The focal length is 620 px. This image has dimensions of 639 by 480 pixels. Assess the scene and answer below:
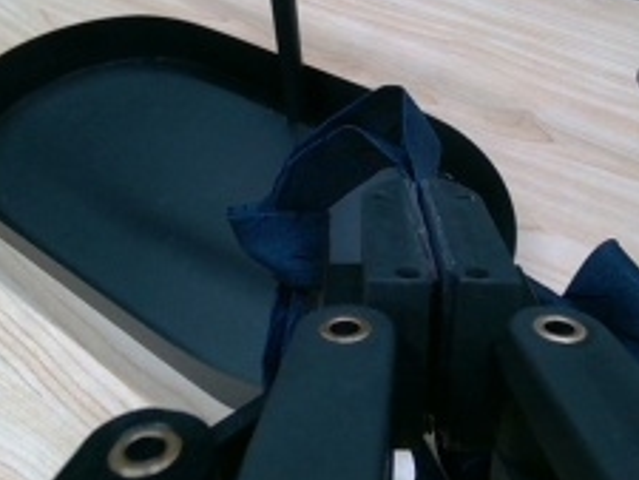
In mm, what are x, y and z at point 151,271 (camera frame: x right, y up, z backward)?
(-72, -13, -275)

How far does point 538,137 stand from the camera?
1.035 feet

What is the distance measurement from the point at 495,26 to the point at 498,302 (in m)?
0.35

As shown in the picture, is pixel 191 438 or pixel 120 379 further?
pixel 120 379

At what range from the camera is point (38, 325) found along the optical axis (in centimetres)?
26.3

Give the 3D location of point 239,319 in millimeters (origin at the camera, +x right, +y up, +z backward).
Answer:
(-32, -32, -255)

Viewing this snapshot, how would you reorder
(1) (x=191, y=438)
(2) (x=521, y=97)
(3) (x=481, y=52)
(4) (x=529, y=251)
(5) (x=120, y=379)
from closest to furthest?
(1) (x=191, y=438)
(5) (x=120, y=379)
(4) (x=529, y=251)
(2) (x=521, y=97)
(3) (x=481, y=52)

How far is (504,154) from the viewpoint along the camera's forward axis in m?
0.31

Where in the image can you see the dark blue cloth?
(359,160)

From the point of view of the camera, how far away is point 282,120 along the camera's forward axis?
1.099 ft

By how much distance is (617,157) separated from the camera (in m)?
0.30

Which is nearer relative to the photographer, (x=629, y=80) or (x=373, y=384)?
(x=373, y=384)

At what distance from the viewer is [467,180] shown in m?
0.28

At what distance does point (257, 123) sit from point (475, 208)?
250 mm

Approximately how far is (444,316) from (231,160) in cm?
24.9

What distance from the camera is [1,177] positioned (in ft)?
1.06

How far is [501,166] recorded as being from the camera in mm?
303

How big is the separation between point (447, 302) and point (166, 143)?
0.27 metres
